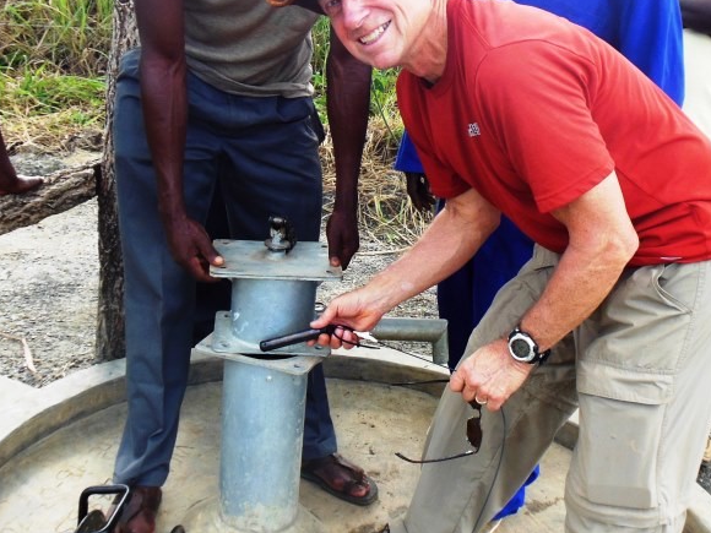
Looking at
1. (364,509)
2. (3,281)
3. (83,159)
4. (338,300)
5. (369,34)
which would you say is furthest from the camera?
(83,159)

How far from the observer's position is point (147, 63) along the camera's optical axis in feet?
7.23

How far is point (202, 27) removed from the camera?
2.36m

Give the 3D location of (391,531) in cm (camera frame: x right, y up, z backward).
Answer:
(11, -75, -245)

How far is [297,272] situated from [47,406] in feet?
4.02

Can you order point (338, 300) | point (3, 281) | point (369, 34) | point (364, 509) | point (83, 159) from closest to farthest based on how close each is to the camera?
1. point (369, 34)
2. point (338, 300)
3. point (364, 509)
4. point (3, 281)
5. point (83, 159)

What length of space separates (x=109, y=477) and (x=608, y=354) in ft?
5.63

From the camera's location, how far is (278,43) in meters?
2.39

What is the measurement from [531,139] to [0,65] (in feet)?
18.0

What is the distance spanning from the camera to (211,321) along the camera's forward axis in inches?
115

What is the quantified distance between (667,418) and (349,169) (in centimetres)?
113

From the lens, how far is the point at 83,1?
607 cm

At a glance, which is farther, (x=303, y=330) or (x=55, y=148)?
(x=55, y=148)

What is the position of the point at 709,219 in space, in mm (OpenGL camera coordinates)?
(760, 100, -1769)

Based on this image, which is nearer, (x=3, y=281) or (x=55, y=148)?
(x=3, y=281)

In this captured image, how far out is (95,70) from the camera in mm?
6164

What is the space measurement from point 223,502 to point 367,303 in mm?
806

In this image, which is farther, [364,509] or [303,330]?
[364,509]

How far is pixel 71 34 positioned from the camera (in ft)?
20.0

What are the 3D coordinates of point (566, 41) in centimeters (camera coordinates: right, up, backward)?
(42, 45, -164)

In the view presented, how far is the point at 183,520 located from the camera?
104 inches

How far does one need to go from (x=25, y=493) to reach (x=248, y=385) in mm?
912

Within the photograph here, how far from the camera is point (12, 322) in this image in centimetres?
386
